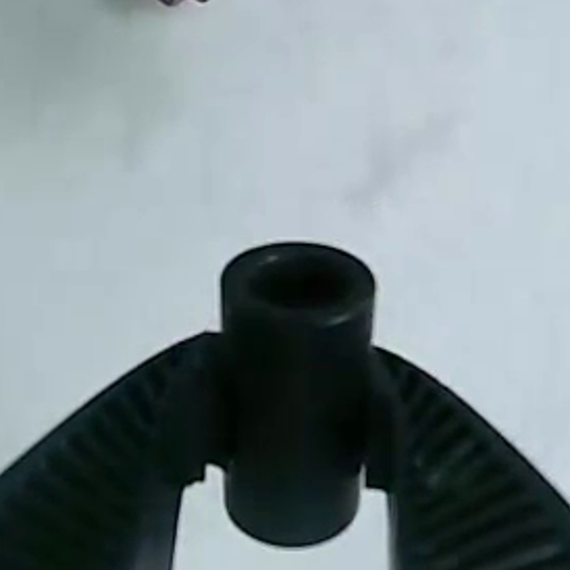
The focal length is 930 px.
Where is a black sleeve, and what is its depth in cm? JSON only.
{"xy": [298, 365], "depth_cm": 12.2}
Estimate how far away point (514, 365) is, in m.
0.230
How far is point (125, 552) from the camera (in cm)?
9.2
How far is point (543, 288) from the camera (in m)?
0.231
